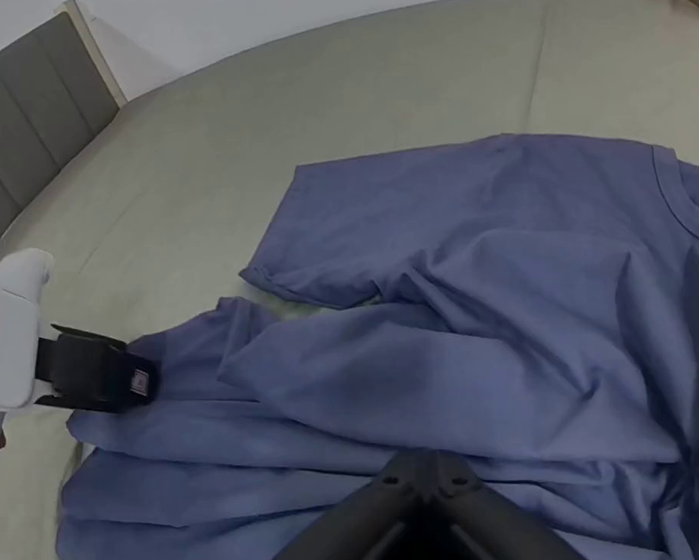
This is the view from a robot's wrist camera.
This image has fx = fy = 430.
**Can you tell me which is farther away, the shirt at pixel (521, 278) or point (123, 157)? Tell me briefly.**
Point (123, 157), I'd say.

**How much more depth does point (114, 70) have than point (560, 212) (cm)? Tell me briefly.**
Something like 85.6 cm.

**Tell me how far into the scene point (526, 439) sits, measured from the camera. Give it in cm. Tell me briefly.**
About 17.5 cm.

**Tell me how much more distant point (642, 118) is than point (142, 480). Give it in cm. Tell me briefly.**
Roughly 8.3 cm farther from the camera.

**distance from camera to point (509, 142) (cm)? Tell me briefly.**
Somewhere near 33.9 cm.

